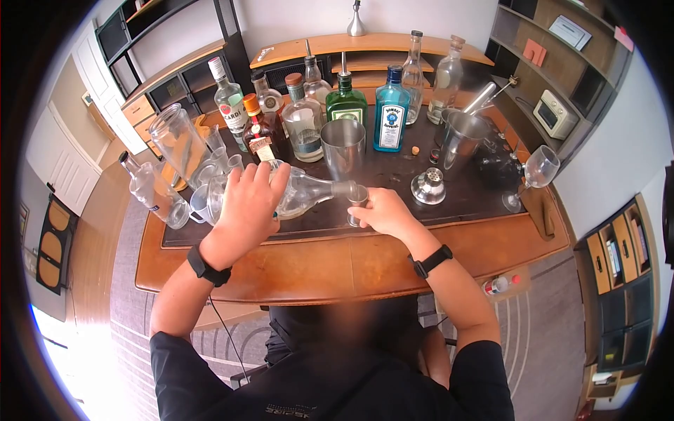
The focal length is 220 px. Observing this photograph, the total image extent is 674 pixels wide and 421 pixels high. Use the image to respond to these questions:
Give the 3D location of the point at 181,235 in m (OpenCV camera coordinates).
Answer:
(-0.468, 0.060, 0.461)

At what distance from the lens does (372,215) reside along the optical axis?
369 millimetres

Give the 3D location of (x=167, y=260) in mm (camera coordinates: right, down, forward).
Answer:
(-500, 126, 420)

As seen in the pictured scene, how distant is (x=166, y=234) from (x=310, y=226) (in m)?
0.452

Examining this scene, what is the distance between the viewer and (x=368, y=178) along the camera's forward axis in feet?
1.727

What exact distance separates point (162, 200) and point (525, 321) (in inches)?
70.90

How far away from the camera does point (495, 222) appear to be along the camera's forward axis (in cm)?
44.8

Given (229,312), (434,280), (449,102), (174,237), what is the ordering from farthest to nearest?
(229,312) → (449,102) → (174,237) → (434,280)

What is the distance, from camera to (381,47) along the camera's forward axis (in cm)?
112.0

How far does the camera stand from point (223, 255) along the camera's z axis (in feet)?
0.775

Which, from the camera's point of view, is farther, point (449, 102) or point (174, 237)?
point (449, 102)

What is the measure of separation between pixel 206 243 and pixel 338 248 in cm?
25.7

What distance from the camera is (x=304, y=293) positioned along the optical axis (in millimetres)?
393

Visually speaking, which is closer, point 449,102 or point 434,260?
point 434,260

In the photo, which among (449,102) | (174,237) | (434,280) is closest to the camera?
(434,280)

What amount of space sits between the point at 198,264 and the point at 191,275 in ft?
0.066

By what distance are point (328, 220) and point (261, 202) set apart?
0.707 ft

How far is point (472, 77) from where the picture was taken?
1.310 metres

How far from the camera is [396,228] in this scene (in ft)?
1.133

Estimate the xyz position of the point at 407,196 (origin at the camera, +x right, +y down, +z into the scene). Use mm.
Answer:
(134, -41, 500)

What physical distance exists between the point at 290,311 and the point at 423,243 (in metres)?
0.403

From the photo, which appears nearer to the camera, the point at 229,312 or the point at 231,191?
the point at 231,191

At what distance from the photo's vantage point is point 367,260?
415mm
